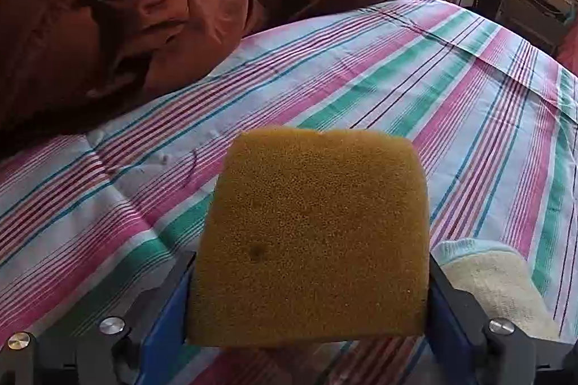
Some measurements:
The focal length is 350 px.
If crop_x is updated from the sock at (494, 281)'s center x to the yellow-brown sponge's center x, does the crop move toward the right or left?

left

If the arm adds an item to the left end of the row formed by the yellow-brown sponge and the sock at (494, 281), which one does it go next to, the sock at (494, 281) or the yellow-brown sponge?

the yellow-brown sponge

